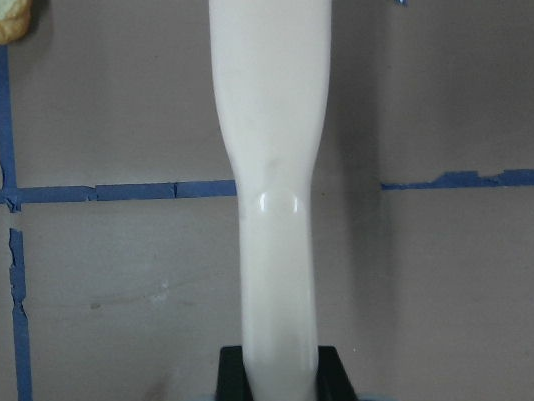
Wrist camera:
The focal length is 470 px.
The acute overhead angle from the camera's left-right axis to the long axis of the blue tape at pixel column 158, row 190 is 2 deg.
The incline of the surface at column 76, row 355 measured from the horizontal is 0 deg.
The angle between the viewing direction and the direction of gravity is 3 deg.
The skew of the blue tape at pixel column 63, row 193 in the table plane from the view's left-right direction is 0 deg.
